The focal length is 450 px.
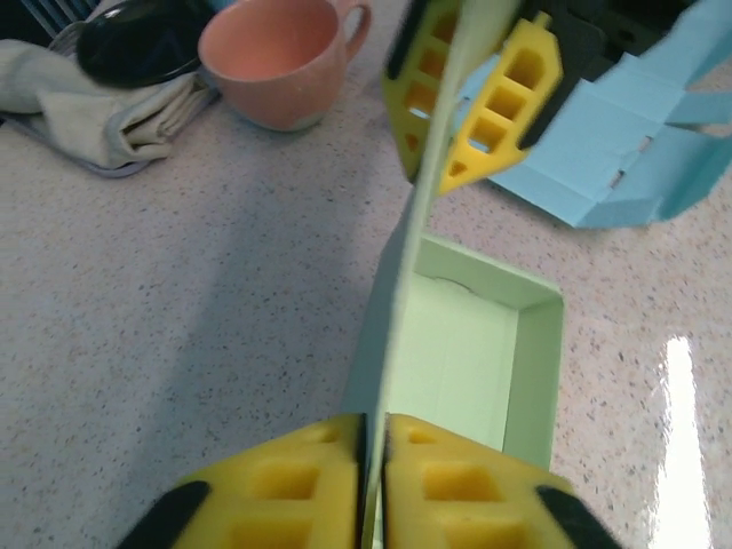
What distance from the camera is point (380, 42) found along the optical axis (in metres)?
0.449

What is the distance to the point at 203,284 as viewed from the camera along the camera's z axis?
34.5 centimetres

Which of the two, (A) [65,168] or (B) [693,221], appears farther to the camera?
(A) [65,168]

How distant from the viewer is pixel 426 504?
2.29 inches

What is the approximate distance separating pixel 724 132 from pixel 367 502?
0.424 m

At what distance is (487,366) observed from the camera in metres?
0.271

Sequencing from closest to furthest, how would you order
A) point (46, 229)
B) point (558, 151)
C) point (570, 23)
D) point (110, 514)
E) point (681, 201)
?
point (570, 23), point (110, 514), point (681, 201), point (558, 151), point (46, 229)

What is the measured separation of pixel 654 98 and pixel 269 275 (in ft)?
1.137

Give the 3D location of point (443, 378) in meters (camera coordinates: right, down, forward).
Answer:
(0.046, 0.062, 0.264)

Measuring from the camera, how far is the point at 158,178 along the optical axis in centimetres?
40.2

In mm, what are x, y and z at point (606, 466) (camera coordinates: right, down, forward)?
(139, 111, 254)

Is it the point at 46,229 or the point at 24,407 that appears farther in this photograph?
the point at 46,229

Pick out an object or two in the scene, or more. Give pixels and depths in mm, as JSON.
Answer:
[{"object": "pink cup", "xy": [280, 52], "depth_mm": 398}]

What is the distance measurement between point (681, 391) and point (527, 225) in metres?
0.144

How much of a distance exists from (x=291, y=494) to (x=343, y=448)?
0.036ft

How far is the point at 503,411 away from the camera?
0.265 m

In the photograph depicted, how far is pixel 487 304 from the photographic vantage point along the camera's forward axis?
0.288 metres

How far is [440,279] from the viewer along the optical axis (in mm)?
284
